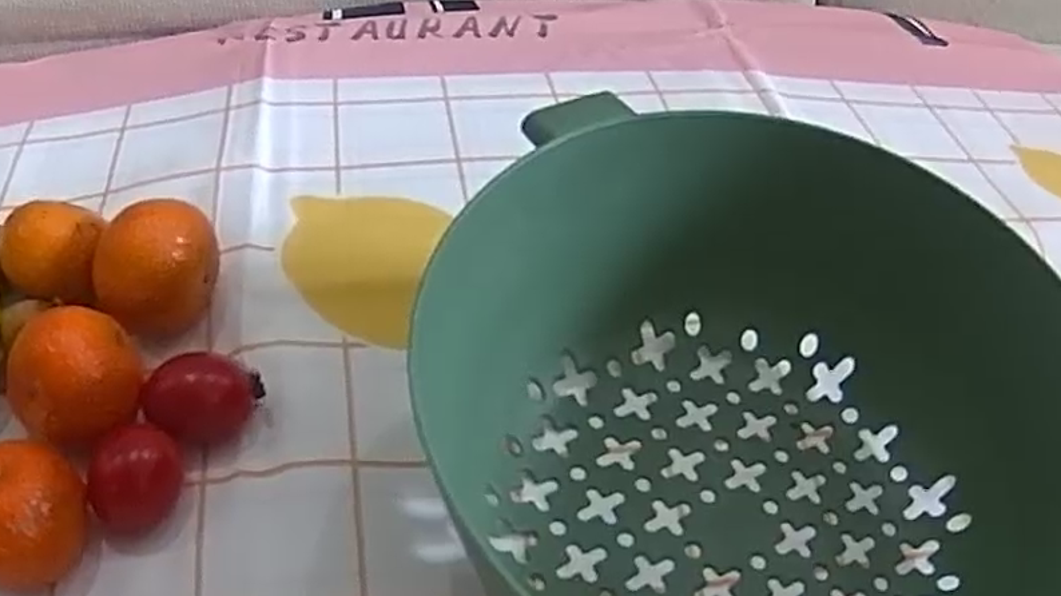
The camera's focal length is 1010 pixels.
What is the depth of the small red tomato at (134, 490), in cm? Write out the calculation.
Real size ≈ 3.3 cm
Edge pixels: (134, 424), (134, 533)
Size in pixels = 533 - 424 = 109 px
Depth = focal length * real size / size in pixels = 1010 * 3.3 / 109 = 30.6 cm
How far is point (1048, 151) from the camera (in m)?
0.44
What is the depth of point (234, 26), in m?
0.49
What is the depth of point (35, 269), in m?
0.32
